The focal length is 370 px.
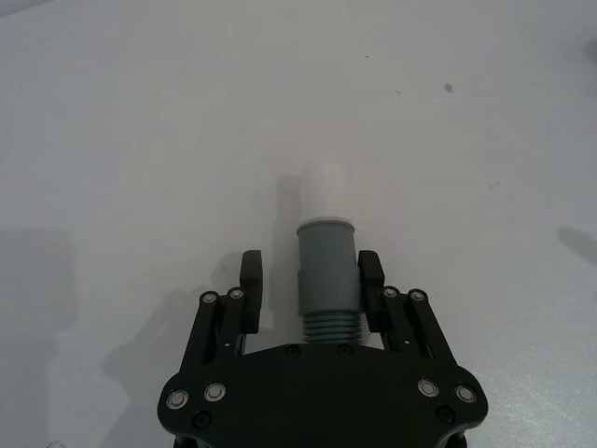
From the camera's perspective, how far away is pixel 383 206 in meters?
0.170

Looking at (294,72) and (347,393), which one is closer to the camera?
(347,393)

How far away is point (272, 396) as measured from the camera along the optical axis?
99 millimetres

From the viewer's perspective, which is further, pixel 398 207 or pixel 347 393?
pixel 398 207

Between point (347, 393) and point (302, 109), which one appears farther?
point (302, 109)

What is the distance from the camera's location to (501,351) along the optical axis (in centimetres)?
15.6

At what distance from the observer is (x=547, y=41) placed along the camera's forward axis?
22.2 centimetres

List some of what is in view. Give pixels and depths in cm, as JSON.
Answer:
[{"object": "pipe", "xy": [326, 271], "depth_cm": 14.9}]

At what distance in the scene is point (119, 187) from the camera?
0.554 ft

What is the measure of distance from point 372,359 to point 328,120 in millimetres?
119

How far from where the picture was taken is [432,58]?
0.664 ft

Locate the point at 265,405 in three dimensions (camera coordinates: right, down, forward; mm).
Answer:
(-9, 48, 97)

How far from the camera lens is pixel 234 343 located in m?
0.125

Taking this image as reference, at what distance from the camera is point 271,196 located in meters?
0.175

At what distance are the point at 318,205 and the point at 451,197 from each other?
0.211ft

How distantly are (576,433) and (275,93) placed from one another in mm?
203

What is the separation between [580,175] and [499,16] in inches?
4.26

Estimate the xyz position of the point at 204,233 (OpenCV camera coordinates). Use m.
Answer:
(-0.042, 0.004, 0.167)
